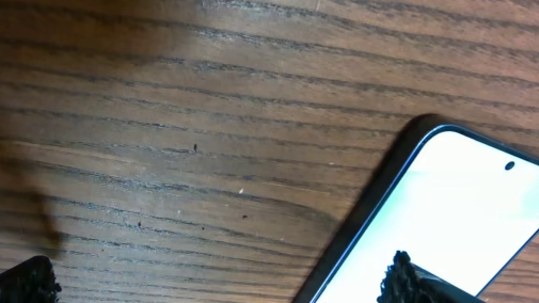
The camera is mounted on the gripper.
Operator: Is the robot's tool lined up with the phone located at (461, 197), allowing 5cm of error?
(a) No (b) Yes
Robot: (a) No
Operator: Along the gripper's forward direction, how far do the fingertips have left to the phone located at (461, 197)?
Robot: 25mm.
